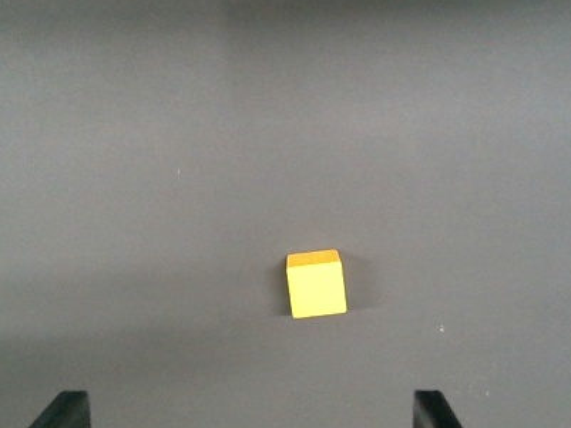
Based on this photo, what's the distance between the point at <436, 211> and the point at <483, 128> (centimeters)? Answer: 9 centimeters
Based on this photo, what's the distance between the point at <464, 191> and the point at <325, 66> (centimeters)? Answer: 18 centimeters
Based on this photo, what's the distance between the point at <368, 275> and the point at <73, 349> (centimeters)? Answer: 31 centimeters
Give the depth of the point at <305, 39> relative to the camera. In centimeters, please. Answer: 52 centimeters
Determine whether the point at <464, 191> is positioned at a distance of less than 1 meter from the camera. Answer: yes
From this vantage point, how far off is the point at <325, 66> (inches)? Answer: 21 inches
